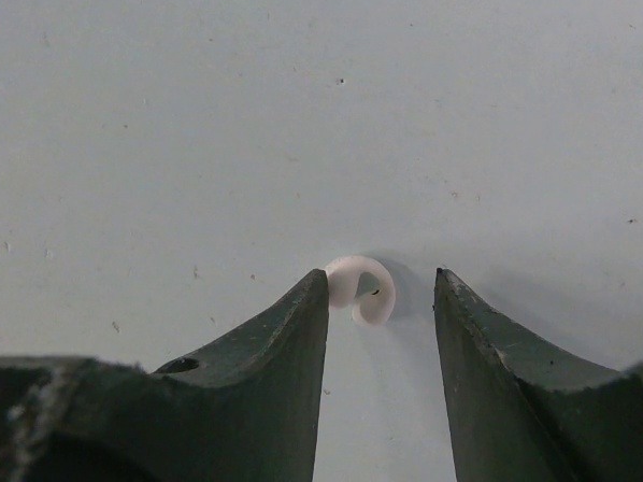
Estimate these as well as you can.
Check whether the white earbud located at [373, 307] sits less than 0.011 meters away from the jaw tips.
no
